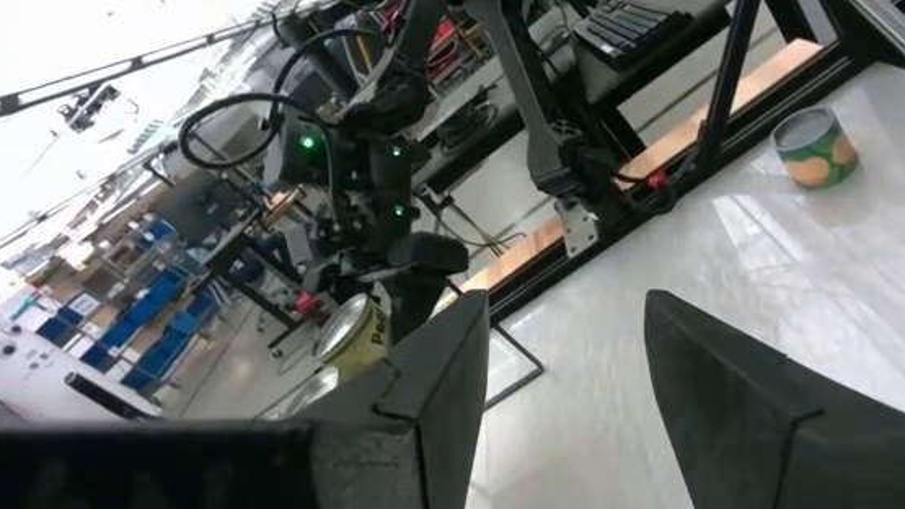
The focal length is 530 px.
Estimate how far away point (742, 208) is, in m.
0.592
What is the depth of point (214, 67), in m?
4.612
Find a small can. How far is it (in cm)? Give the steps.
Position in the image: (349, 345)
Endpoints: (328, 364), (382, 310)
Size in the image = √((382 - 328)² + (364 - 310)²) = 76 px
True size ≈ 5.8 cm
Distance = focal length × true size / size in the image = 530 × 5.8 / 76 = 40.4 cm
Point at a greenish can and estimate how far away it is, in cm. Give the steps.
Position in the image: (811, 141)
Endpoints: (796, 114), (834, 185)
Size in the image = √((834 - 796)² + (185 - 114)²) = 81 px
True size ≈ 8.1 cm
Distance = focal length × true size / size in the image = 530 × 8.1 / 81 = 53.0 cm
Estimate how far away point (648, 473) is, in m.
0.436
